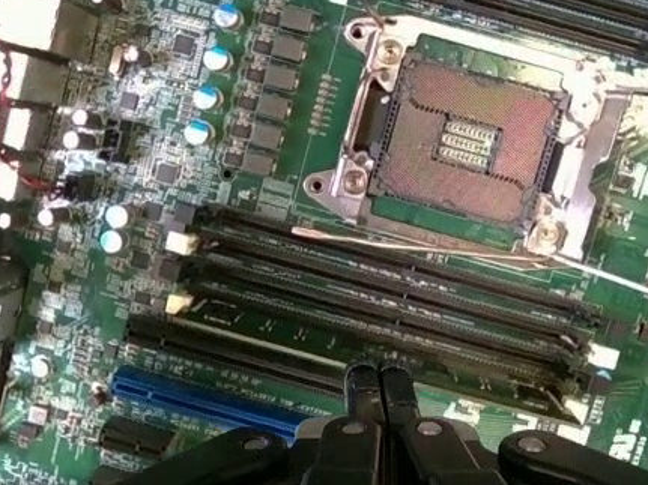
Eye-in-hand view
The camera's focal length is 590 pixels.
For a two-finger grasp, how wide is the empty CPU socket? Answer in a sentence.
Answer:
Width-wise, the empty CPU socket comes in at 0.058 m.
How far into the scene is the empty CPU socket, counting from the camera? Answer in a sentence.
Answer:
Along the camera's viewing axis, the empty CPU socket is 0.209 m out.
